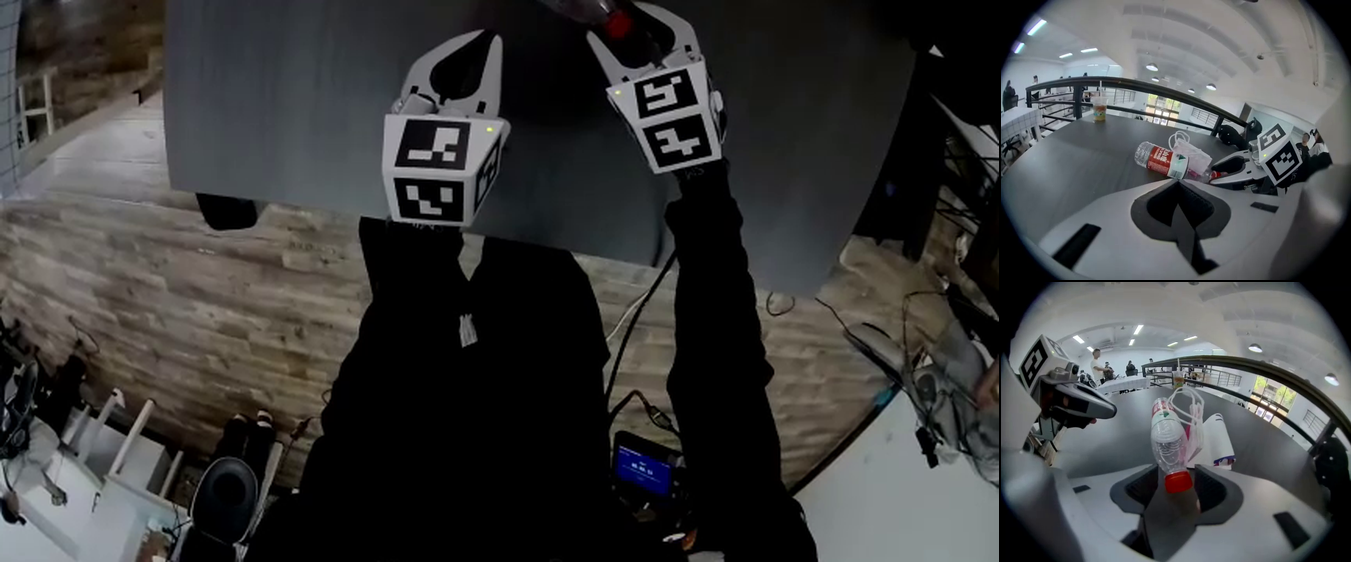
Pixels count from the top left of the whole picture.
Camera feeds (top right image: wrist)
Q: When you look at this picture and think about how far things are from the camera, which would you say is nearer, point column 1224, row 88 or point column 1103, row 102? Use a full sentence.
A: Looking at point column 1224, row 88 and point column 1103, row 102, the camera sits closer to point column 1103, row 102.
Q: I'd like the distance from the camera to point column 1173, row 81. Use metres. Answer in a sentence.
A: The distance between the camera and point column 1173, row 81 comes out to 5.58 m.
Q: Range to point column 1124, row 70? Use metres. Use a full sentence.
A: The camera sees point column 1124, row 70 at a depth of 3.52 m.
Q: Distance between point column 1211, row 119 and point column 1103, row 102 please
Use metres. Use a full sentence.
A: Between point column 1211, row 119 and point column 1103, row 102, the distance is 5.81 m.
